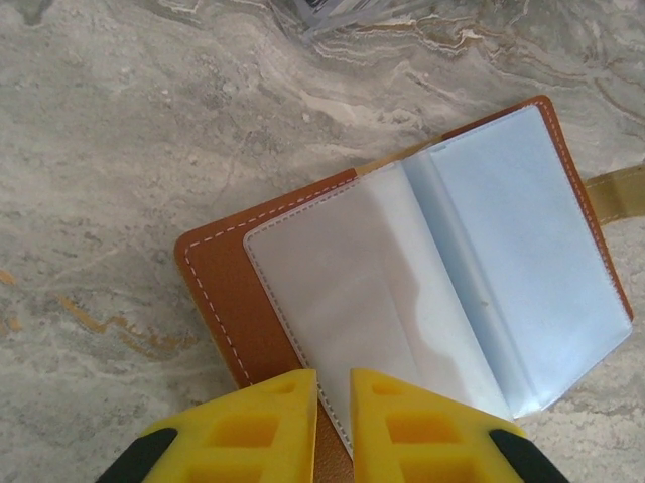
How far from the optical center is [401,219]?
118 mm

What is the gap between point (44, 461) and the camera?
0.088m

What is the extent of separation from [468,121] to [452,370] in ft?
0.305

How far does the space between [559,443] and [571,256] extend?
2.89 inches

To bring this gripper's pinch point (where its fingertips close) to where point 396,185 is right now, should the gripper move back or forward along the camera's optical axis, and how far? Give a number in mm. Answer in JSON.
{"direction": "forward", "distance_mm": 28}

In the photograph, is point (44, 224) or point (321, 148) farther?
point (321, 148)

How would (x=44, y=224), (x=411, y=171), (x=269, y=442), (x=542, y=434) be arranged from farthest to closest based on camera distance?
(x=542, y=434) > (x=411, y=171) > (x=44, y=224) > (x=269, y=442)

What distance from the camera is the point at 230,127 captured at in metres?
0.113

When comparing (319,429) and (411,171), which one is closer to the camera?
(319,429)

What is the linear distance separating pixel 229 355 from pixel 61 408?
39mm

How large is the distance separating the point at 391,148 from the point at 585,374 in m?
0.106

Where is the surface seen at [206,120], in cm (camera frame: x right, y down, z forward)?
(-3.4, -3.4, 11.1)

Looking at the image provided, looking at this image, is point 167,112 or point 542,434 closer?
point 167,112

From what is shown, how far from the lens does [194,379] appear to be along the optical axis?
0.335 feet

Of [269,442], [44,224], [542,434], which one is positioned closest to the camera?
[269,442]

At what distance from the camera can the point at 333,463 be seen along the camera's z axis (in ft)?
0.328

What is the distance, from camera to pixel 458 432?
0.062m

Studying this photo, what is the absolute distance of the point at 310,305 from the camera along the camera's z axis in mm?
101

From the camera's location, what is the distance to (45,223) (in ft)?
0.305

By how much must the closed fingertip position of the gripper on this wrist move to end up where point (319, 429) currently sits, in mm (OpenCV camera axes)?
(-3, 12, 7)

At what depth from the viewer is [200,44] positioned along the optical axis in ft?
0.369

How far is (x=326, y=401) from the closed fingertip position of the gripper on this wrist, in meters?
0.010

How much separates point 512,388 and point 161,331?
10.9cm

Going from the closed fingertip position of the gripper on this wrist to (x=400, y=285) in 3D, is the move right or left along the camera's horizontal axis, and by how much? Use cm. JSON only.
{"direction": "right", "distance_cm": 2.0}

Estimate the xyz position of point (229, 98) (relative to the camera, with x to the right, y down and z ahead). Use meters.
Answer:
(-0.028, -0.042, 0.114)

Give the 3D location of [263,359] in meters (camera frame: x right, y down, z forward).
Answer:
(-0.016, 0.029, 0.096)
